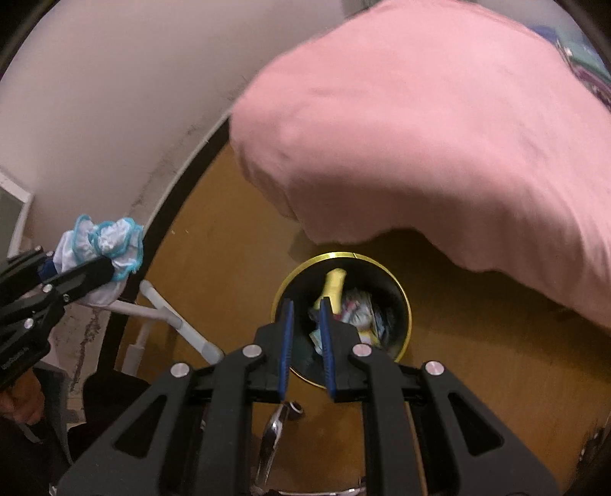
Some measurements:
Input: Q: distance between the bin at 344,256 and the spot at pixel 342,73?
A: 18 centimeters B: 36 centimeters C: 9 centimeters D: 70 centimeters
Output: B
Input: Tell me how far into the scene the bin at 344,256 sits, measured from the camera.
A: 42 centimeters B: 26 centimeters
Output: A
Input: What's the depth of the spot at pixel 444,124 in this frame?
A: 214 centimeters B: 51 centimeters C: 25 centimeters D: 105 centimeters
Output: C
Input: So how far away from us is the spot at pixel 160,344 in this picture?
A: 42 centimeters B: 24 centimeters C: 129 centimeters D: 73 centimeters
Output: D
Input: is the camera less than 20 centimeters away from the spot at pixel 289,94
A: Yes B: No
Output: B
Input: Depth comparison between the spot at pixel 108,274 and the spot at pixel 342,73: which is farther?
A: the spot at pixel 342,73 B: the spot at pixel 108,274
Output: A
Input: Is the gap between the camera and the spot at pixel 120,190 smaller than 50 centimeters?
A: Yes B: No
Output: B
